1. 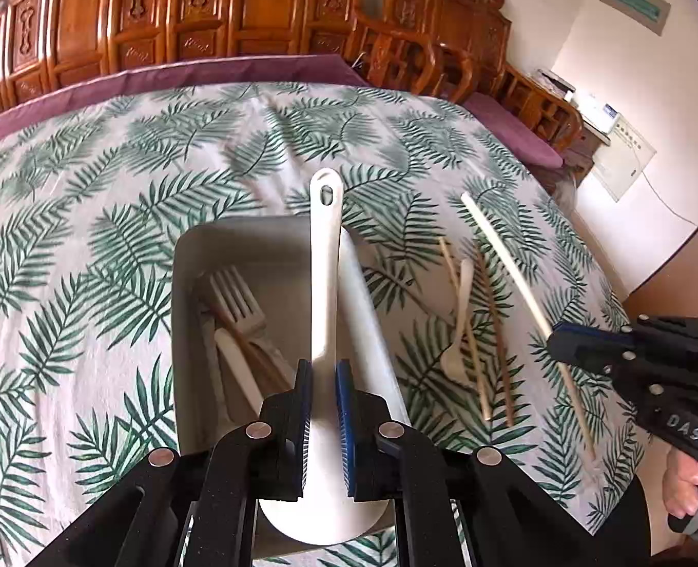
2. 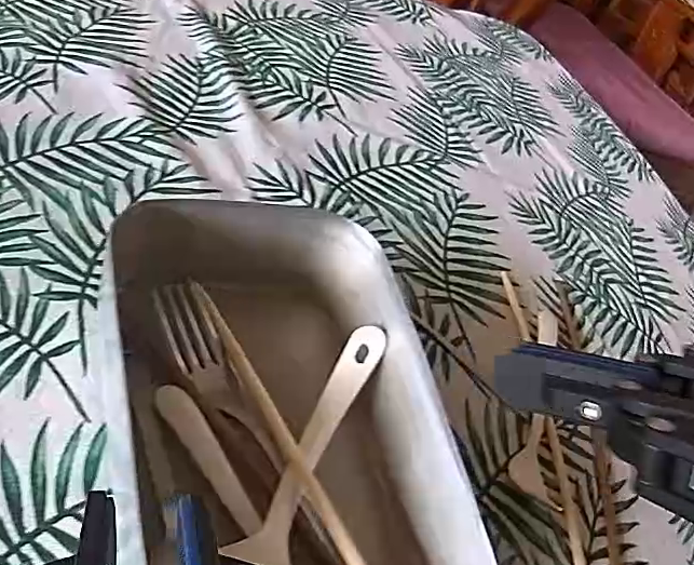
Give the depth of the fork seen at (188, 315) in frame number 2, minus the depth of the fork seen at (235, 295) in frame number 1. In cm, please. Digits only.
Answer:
5.8
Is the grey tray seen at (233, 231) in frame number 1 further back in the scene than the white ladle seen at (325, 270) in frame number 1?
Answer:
Yes
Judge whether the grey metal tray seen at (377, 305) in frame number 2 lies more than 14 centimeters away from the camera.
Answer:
Yes
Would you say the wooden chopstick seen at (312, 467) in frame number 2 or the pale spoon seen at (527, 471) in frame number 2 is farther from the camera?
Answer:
pale spoon
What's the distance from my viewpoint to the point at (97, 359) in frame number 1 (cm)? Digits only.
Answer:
17.0
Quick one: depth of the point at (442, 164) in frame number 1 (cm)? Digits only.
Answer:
43.0
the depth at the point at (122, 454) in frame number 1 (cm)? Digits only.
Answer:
14.3
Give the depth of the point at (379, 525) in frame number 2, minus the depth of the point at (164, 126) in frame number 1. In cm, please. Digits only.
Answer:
-7.0
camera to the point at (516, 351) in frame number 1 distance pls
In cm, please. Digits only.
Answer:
27.3
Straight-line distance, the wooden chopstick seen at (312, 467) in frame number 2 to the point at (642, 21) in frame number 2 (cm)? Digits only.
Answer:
155.0
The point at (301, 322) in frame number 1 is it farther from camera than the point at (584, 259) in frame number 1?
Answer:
No
